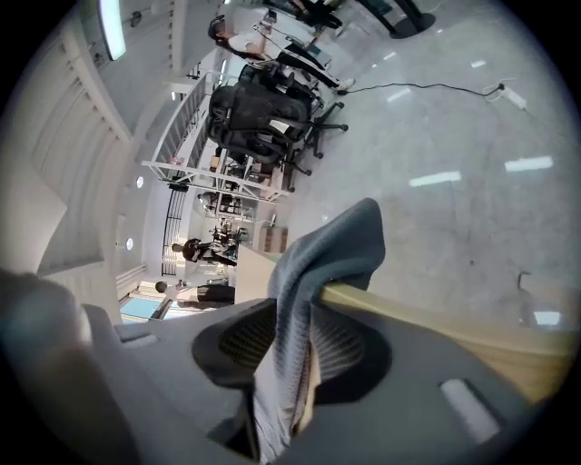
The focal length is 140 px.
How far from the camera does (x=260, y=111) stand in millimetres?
872

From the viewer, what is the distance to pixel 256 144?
4.053 feet

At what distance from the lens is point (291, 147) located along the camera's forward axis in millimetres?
1849

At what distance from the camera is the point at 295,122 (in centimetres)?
96.6

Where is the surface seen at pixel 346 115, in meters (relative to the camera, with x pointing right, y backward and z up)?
(0.530, -1.049, 1.147)

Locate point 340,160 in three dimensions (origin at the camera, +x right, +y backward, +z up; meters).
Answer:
(0.435, -1.106, 0.648)

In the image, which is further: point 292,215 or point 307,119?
point 292,215

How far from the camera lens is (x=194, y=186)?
1797mm

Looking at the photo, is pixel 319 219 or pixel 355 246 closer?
pixel 355 246

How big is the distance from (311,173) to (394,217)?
41.35 inches

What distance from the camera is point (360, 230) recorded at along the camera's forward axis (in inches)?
4.55

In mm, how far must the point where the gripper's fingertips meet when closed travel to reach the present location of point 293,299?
17

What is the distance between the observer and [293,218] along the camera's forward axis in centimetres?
170.0

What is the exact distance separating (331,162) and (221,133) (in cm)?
107.2

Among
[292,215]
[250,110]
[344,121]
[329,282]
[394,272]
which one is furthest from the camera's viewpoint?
[292,215]

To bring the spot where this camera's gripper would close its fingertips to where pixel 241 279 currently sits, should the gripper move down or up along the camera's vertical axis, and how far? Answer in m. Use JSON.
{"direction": "down", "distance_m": 0.095}

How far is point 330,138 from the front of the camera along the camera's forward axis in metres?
1.244

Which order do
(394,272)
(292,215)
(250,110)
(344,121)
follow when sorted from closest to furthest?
(394,272), (250,110), (344,121), (292,215)

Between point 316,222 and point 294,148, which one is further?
point 294,148

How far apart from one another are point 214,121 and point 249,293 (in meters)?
1.490

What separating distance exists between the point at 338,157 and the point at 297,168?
0.567 metres

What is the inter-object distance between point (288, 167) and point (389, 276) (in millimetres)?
1800

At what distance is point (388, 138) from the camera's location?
0.702 metres

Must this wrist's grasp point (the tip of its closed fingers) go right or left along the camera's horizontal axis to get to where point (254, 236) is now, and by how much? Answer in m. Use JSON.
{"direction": "left", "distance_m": 0.641}

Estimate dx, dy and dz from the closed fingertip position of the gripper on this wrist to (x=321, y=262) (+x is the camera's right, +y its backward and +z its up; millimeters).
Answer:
(33, -11, 27)

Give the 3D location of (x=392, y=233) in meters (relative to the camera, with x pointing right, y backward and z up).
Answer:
(0.565, -0.672, -0.007)

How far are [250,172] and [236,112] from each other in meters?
0.655
